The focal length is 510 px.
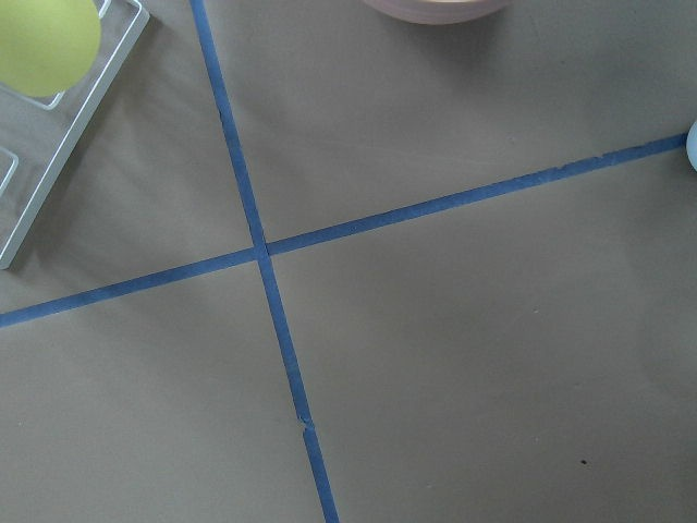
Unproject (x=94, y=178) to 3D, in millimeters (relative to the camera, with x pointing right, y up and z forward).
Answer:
(-190, 64, 377)

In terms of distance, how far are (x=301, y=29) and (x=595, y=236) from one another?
267 mm

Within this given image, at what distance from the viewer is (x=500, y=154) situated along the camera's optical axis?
0.375 m

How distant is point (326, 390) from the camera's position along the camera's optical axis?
37.6 cm

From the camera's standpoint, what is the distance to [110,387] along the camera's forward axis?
377mm

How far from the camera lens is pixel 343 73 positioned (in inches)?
14.82

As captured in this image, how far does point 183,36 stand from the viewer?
37.7 cm

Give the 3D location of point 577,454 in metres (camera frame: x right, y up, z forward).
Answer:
(0.169, -0.141, 0.374)

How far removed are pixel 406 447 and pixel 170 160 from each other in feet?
0.904

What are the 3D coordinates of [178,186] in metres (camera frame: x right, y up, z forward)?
(-0.127, 0.058, 0.377)

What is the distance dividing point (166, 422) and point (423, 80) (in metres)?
0.318

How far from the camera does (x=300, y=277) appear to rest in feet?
1.234

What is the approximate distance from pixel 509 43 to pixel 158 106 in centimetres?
26.5

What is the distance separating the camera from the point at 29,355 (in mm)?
377

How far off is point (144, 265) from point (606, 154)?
35.2cm

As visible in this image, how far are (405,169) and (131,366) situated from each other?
251mm

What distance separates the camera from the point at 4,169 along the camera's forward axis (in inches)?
14.76

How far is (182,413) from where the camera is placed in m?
0.376
